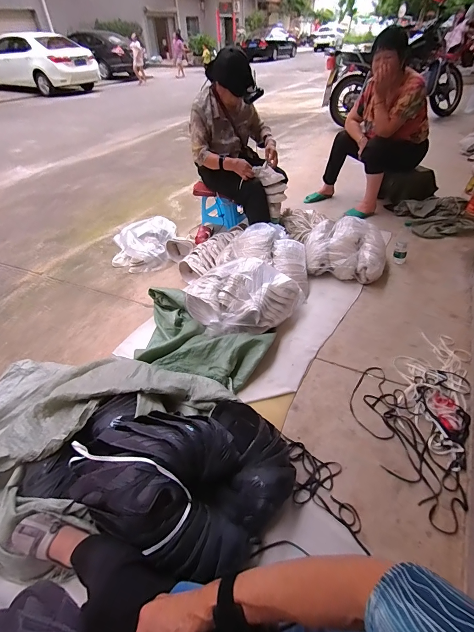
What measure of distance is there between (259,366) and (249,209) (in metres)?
1.03

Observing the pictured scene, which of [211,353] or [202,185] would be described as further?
[202,185]

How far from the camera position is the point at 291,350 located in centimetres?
131.0

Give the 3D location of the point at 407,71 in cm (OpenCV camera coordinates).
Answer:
(99.9, -143.2, 185.2)

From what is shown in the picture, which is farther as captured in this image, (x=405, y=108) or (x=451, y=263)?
(x=405, y=108)

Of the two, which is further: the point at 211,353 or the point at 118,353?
the point at 118,353

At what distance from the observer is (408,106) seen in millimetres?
1863

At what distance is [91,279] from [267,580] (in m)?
1.89

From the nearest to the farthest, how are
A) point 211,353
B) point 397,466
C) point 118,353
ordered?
1. point 397,466
2. point 211,353
3. point 118,353

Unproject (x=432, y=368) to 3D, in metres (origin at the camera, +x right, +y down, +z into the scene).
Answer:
(0.743, 0.200, 1.203)

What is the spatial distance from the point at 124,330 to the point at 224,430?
0.86 meters

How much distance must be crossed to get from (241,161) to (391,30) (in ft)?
3.59

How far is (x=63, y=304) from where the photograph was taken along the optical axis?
1.76 meters

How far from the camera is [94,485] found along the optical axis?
713mm

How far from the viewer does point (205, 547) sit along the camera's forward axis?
27.69 inches

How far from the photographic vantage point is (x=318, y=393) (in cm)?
115.6

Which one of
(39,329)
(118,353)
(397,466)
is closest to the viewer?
(397,466)

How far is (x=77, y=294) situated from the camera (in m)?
1.80

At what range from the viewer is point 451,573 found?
0.75 metres

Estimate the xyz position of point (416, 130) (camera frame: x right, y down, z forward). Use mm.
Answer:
(1162, -1201, 2050)

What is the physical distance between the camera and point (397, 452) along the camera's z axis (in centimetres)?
97.1

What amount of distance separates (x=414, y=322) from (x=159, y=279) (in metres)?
1.34

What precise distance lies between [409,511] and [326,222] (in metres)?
1.46
